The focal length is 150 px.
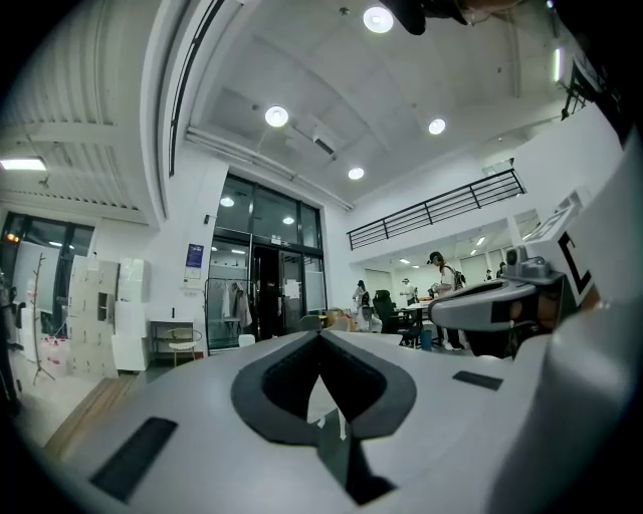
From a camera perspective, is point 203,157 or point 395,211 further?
point 395,211

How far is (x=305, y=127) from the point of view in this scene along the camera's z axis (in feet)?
10.66

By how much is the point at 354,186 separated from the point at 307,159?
2.28 m

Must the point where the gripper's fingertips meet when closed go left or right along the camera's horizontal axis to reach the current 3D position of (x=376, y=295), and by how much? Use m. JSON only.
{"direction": "right", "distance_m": 0.951}

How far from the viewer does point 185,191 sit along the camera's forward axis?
7.938 feet

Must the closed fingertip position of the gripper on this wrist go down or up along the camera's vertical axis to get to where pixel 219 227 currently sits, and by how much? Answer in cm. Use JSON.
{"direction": "up", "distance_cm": 73.6}

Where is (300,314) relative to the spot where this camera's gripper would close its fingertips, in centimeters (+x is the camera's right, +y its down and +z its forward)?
(-46.7, 153.5, 392.3)

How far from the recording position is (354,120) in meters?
3.42

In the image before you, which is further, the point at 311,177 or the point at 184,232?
the point at 311,177

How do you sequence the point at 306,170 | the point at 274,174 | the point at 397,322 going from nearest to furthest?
the point at 397,322 → the point at 274,174 → the point at 306,170

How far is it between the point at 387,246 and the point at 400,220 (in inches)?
38.65

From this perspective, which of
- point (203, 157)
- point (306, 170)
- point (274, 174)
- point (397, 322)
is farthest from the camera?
point (306, 170)

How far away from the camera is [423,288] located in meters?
5.84

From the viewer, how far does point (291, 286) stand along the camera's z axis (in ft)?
13.36

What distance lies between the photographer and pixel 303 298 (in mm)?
4215

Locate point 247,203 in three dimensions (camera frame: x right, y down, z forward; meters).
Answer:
(-1.904, -1.487, 3.797)

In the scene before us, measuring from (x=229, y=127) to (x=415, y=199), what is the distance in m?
6.07

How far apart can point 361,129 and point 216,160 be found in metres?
4.16

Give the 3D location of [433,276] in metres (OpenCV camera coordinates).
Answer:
(5.070, 0.834, 5.658)

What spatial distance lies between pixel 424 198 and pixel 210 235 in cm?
589.2

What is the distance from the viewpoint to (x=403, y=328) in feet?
6.64

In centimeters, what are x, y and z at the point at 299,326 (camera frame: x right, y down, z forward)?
(-26.7, 105.7, 218.1)

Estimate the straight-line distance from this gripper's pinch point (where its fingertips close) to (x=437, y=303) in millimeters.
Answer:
134

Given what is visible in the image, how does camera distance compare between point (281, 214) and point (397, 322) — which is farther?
point (281, 214)

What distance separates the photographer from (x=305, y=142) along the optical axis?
3.52 metres

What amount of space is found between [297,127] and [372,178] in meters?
3.38

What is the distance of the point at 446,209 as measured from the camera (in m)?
3.57
